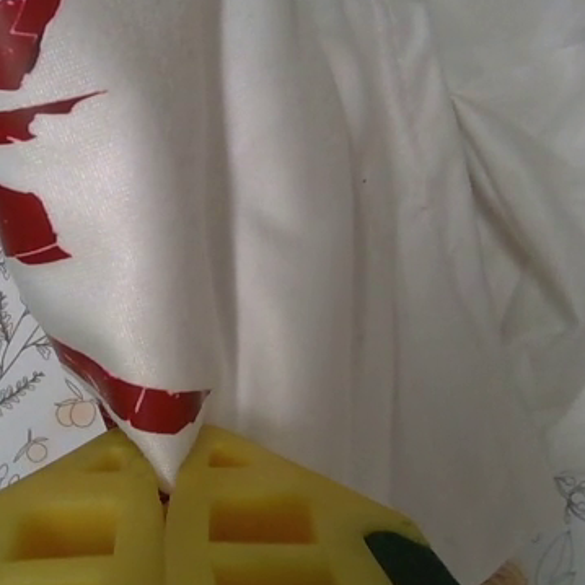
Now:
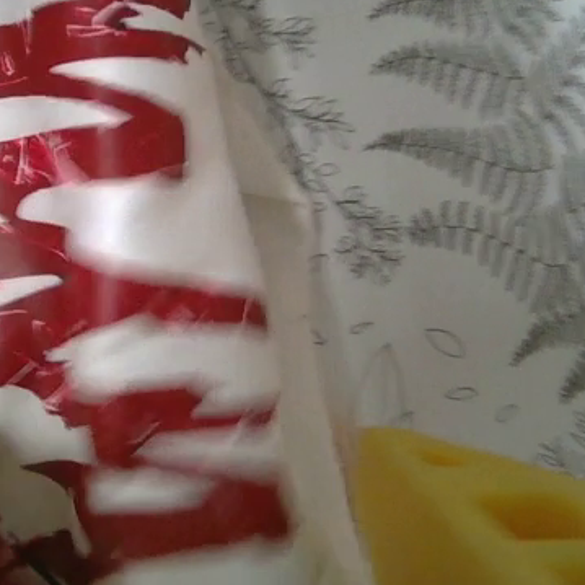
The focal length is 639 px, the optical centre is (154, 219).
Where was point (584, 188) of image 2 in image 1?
out of view
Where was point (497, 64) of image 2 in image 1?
out of view
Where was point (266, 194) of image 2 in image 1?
out of view
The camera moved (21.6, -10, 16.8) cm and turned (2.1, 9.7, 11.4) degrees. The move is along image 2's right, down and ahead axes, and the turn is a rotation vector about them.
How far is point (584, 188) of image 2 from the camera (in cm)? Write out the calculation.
In image 1: out of view, so can't triangulate
Estimated depth ≈ 16.5 cm
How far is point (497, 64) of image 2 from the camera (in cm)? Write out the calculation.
In image 1: out of view, so can't triangulate
Estimated depth ≈ 15.7 cm
